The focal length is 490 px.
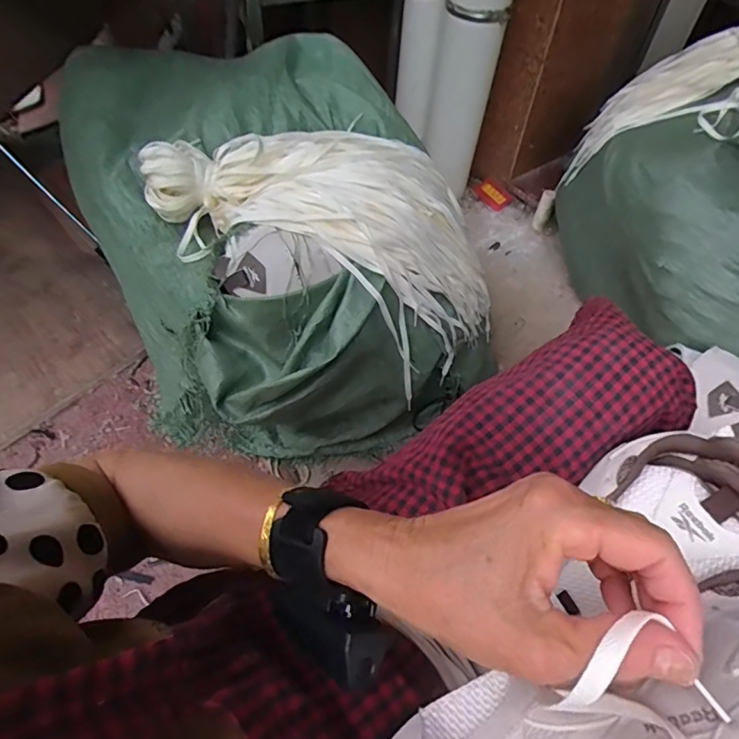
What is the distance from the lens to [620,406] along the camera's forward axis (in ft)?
1.203

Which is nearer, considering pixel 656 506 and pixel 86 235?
pixel 656 506

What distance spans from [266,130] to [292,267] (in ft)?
0.896

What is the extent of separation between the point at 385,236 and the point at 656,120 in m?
0.504

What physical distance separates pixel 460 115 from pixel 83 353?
0.851 metres

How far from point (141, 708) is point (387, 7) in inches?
48.14

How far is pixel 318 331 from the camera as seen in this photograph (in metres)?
0.585

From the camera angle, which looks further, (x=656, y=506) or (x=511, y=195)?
(x=511, y=195)

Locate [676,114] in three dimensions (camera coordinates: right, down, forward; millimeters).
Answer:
(465, -386, 742)

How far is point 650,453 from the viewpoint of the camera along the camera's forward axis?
0.335 metres

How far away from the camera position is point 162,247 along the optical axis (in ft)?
2.077

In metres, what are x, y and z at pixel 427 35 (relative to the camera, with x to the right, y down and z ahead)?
(0.109, -0.630, 0.925)

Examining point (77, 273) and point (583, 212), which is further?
point (77, 273)

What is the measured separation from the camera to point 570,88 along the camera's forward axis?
98.4cm

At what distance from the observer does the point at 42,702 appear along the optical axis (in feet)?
0.508

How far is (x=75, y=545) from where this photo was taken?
0.238 m

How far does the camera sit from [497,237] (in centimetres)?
102.3

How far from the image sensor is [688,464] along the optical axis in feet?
1.129

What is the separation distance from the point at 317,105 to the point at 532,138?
0.523 m

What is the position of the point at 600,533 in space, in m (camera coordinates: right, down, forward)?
(0.091, 0.064, 0.192)

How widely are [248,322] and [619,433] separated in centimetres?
40.1

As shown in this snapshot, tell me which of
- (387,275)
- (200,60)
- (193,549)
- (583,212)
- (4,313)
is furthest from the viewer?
(4,313)

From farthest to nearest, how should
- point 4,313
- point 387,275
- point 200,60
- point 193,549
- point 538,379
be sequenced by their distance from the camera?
point 4,313 → point 200,60 → point 387,275 → point 538,379 → point 193,549
